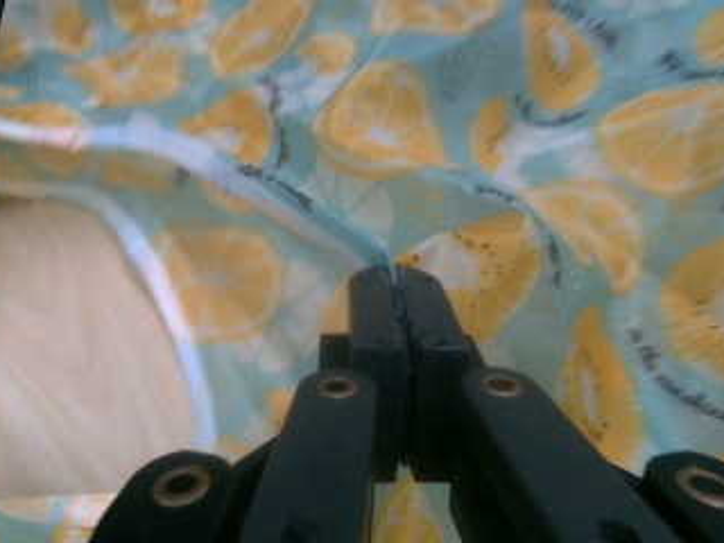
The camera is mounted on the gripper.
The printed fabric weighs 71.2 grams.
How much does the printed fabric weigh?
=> The printed fabric weighs 71.2 grams.
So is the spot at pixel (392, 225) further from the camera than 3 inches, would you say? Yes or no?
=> yes
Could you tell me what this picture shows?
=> A black gripper is pinching a light fabric printed with fruit slices and lettering, with a pale wood-grain surface showing at the left.
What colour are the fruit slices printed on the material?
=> Yellow-orange
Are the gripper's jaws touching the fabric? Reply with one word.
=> Yes
